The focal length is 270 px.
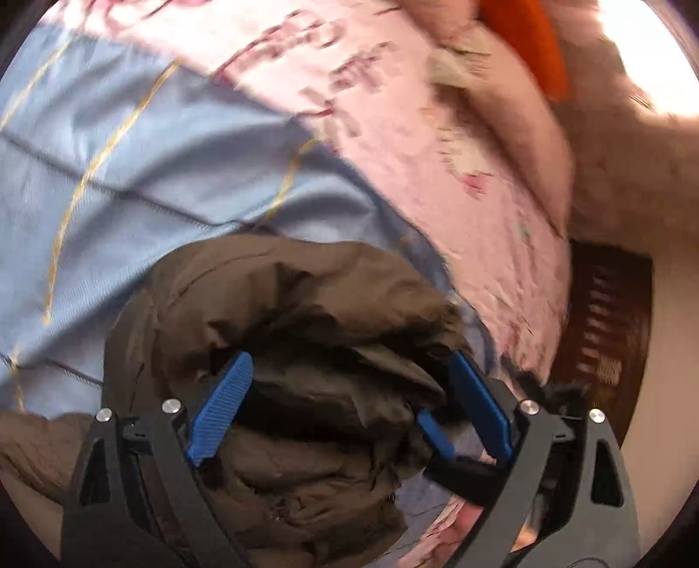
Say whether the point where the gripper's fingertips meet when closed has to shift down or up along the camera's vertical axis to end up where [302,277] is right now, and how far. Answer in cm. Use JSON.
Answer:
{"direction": "up", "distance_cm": 3.6}

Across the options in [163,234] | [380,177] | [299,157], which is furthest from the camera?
[380,177]

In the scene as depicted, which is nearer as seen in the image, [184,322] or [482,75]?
[184,322]

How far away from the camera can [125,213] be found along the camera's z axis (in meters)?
0.14

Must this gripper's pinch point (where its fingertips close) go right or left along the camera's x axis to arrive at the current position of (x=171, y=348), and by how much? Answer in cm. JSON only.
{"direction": "left", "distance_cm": 8.6}

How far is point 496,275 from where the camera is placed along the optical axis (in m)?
0.47

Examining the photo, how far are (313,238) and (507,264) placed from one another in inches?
18.08

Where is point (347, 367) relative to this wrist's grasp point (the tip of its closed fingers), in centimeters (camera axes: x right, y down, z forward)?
(-0.1, 1.7, 2.2)

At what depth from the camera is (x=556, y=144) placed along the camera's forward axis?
53.9cm

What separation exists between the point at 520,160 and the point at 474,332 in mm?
430

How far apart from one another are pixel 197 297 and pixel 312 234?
140 millimetres

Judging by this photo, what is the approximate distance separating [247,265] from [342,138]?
0.612 feet

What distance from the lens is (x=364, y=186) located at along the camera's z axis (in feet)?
0.87

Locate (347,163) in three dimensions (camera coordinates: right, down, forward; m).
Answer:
(-0.003, -0.115, 0.248)

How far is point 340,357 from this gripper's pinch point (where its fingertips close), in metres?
0.02

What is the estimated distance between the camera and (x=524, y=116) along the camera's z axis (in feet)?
1.29

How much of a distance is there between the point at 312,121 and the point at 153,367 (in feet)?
0.78

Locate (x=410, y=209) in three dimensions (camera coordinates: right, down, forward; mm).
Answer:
(74, -85, 314)

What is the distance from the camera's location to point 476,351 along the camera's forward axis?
44.4 centimetres

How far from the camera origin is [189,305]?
112 mm

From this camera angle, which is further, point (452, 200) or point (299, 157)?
point (452, 200)

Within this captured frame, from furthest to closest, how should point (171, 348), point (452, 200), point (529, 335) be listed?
point (529, 335) → point (452, 200) → point (171, 348)

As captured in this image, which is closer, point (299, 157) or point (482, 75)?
point (299, 157)

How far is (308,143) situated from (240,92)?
82 mm

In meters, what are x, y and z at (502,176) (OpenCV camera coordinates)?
(0.334, -0.226, 0.486)

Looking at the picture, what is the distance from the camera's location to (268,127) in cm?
19.5

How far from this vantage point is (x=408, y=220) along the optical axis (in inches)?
12.30
